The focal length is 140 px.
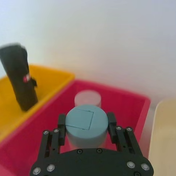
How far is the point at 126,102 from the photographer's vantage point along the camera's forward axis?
0.997 feet

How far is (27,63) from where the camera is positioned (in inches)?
12.08

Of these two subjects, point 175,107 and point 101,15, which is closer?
point 175,107

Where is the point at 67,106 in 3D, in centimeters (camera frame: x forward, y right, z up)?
(33.5, -4.7, -4.2)

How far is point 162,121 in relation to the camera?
294 millimetres

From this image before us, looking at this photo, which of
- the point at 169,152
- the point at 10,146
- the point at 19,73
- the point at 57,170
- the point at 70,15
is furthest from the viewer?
the point at 70,15

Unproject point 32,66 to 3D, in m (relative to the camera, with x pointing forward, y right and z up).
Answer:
(0.417, -0.164, 0.064)

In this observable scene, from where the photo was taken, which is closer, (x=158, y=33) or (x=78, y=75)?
(x=158, y=33)

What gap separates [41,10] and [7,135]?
319mm

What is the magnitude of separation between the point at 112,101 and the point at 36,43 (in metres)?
0.302

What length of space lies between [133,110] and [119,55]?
128 mm

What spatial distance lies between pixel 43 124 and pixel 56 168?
0.613ft

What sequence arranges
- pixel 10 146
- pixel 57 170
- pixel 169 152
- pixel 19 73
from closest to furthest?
pixel 57 170, pixel 10 146, pixel 169 152, pixel 19 73

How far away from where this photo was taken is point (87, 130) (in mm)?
152

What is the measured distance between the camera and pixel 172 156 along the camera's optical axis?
26.0cm

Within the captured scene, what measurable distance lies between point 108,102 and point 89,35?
0.537 ft

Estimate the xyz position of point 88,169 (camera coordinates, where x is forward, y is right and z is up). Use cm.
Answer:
(9.8, 0.0, -5.6)

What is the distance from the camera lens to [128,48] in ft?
1.039

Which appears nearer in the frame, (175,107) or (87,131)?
(87,131)

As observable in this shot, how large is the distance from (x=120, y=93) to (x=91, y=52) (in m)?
0.134

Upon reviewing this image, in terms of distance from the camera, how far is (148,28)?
0.279 m

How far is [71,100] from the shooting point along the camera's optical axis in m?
0.344

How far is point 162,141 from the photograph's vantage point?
0.281m
